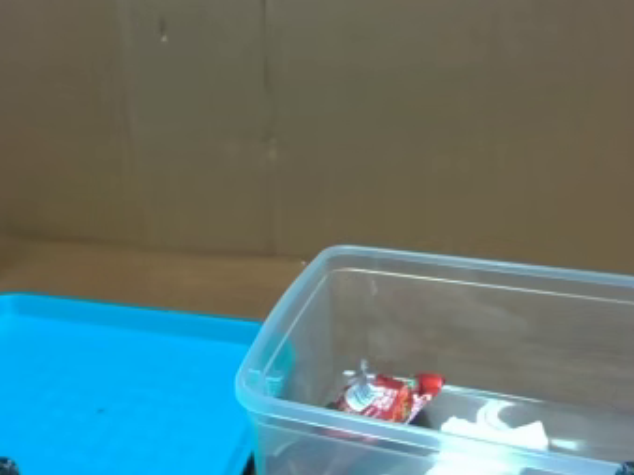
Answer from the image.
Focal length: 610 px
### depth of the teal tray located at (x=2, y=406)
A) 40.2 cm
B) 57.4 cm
A)

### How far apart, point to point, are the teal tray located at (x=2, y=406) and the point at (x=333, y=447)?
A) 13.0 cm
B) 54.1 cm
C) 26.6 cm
C)

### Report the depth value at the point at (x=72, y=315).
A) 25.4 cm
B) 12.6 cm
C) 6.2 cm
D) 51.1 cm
D)

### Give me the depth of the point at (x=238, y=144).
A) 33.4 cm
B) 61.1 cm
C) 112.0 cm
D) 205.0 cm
B)

